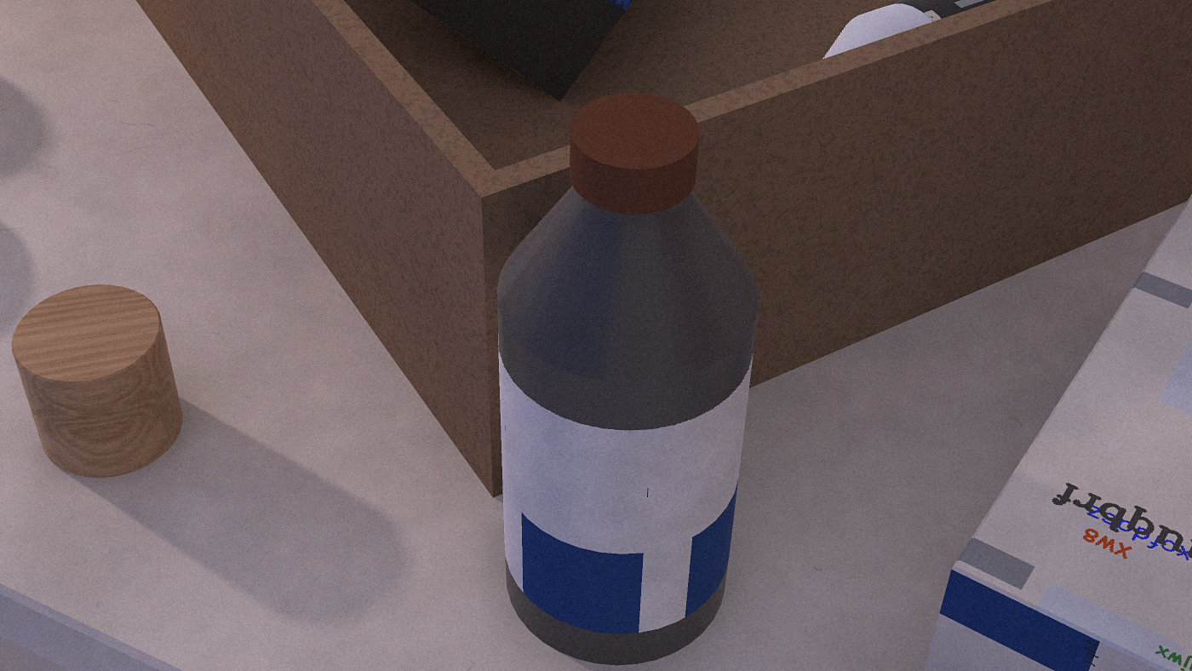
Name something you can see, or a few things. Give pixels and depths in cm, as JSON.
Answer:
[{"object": "cylinder", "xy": [98, 380], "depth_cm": 48.0}]

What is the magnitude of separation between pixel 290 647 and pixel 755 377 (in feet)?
0.586

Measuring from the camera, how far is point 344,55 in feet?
1.584

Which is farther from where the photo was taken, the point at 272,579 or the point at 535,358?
the point at 272,579

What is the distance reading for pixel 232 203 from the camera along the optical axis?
0.610m

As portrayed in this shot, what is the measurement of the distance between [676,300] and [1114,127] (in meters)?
0.253

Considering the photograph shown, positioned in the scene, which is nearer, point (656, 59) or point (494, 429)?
point (494, 429)

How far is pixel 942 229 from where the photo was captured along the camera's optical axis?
0.546 m

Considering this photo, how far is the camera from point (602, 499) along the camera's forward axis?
0.412m

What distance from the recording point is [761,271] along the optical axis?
0.507 meters

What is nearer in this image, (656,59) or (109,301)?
(109,301)

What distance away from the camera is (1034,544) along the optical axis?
400 millimetres

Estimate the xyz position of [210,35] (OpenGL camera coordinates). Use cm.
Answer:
(-14.8, 11.5, -61.7)

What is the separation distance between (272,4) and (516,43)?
5.35 inches

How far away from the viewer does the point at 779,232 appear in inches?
19.66

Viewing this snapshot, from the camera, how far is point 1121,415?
17.06 inches

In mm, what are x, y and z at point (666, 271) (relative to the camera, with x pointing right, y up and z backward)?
(17, 15, -379)

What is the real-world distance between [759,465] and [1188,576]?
0.512 feet
